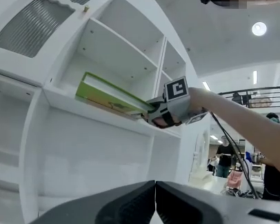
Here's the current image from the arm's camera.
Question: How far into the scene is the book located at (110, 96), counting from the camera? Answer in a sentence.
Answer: In camera coordinates, the book located at (110, 96) has a depth of 27.4 cm.

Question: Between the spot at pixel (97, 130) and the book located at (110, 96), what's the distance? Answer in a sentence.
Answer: The distance from the spot at pixel (97, 130) to the book located at (110, 96) is 35.0 cm.

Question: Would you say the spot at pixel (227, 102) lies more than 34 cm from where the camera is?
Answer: no

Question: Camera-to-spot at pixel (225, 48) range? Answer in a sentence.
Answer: In camera coordinates, the spot at pixel (225, 48) has a depth of 329.7 cm.

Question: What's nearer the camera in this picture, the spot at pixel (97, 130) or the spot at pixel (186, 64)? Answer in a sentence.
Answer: The nearer to the camera, of the spot at pixel (97, 130) and the spot at pixel (186, 64), is the spot at pixel (97, 130).

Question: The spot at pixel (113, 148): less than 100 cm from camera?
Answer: yes

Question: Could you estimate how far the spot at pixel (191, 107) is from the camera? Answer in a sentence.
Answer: From where the picture was taken, the spot at pixel (191, 107) is about 22.2 cm away.

